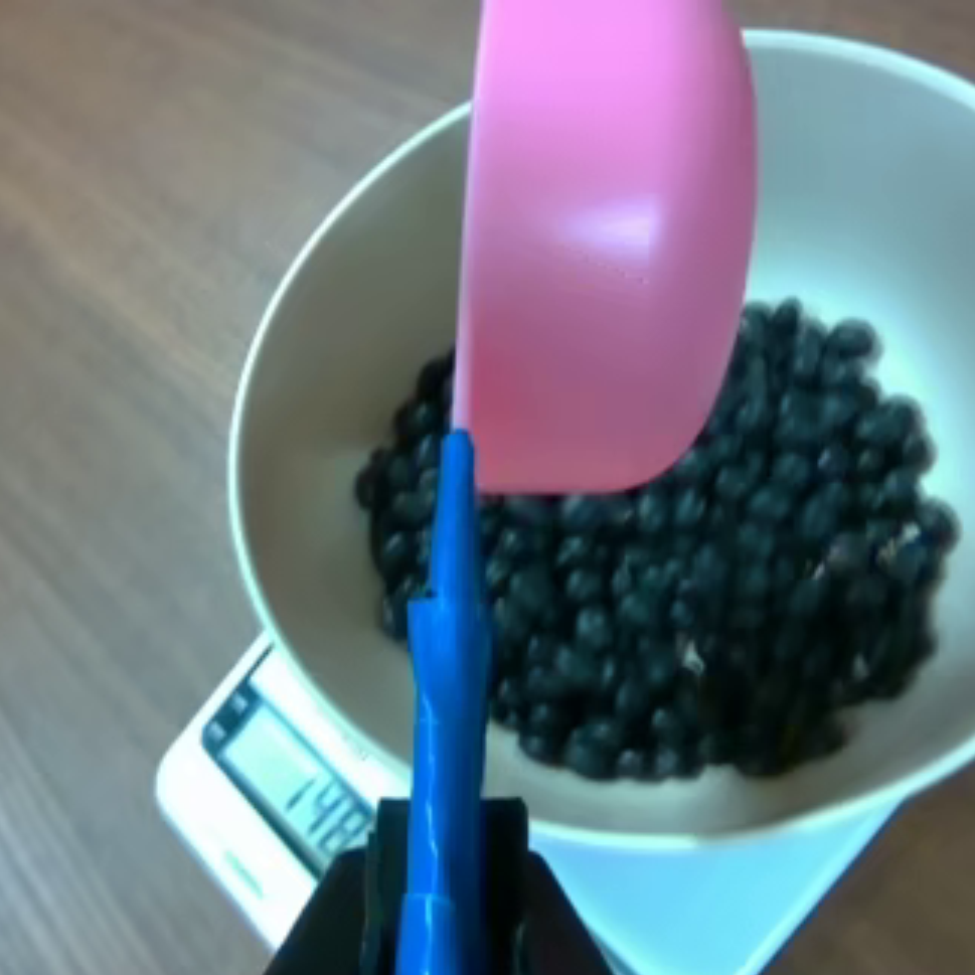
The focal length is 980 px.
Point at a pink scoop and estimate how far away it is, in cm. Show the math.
Position in the image: (614, 125)
Edge pixels: (466, 238), (746, 254)
Apparent size = √((746 − 466)² + (254 − 238)²) = 280 px
True size ≈ 3.3 cm
Depth = focal length × true size ÷ apparent size = 980 × 3.3 ÷ 280 = 11.6 cm
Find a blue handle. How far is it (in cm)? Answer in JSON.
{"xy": [439, 940], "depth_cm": 7.1}
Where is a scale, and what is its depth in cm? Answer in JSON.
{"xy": [270, 786], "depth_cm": 26.6}
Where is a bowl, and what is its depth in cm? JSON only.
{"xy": [943, 230], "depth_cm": 19.7}
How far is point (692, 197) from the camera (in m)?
0.107
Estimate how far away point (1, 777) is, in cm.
31.6
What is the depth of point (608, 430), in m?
0.121
